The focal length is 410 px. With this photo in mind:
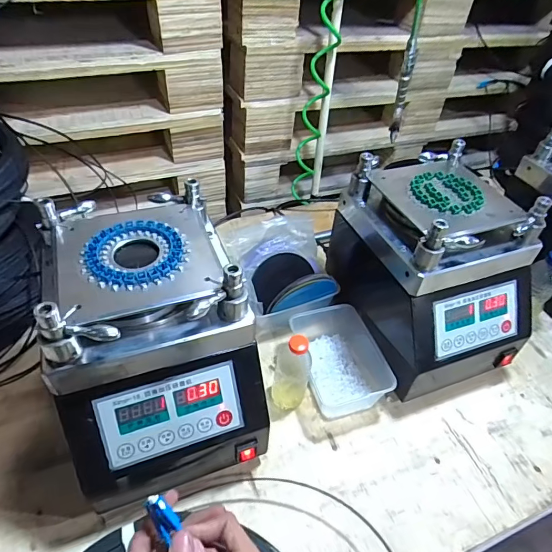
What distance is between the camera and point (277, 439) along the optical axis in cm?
61.1

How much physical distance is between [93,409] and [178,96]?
66.5 centimetres

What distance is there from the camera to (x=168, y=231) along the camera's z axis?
19.52 inches

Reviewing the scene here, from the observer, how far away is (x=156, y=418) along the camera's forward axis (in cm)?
45.9

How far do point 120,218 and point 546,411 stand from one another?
0.710 metres

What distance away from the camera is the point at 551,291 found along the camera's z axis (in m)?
0.733

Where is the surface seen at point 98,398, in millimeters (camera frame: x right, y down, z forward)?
(-186, 128, 433)

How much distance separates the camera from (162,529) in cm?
33.0

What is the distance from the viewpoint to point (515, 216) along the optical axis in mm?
570

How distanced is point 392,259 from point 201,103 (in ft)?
1.867

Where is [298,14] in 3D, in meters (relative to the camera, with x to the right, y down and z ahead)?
(0.045, -0.524, 0.831)

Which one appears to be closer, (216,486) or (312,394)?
(216,486)

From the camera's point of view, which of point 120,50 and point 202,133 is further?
point 202,133

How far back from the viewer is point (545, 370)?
0.731 meters

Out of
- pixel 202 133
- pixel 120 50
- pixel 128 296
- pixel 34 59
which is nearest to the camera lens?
pixel 128 296

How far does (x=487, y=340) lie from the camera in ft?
2.027

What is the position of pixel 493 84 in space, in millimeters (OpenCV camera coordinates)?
(611, -537, 1164)

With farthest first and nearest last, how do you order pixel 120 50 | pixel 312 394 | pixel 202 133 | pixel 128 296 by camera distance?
pixel 202 133, pixel 120 50, pixel 312 394, pixel 128 296

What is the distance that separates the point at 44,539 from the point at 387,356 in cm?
50.6

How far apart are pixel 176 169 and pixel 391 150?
1.981ft

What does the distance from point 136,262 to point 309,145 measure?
0.720 meters

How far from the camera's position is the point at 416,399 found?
665 mm

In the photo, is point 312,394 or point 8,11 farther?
point 8,11
